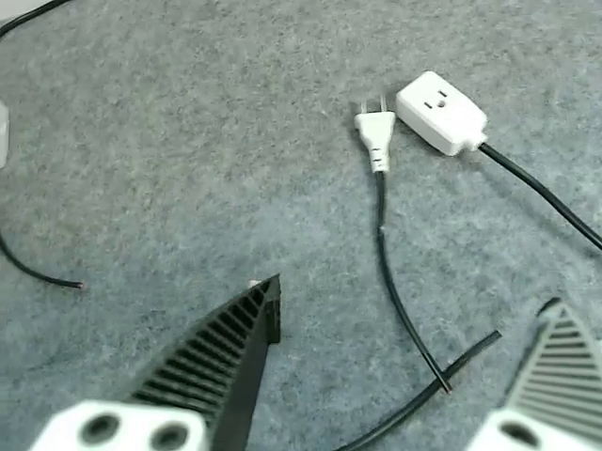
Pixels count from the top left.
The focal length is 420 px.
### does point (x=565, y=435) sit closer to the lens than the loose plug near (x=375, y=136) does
Yes.

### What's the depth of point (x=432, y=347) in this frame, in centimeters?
~22.7 cm.

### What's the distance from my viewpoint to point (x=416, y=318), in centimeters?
~23.3 cm.

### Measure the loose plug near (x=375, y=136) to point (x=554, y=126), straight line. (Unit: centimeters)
~10.8 cm.

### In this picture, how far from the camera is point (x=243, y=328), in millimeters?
~105 mm.

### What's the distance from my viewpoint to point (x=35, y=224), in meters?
~0.284 m.

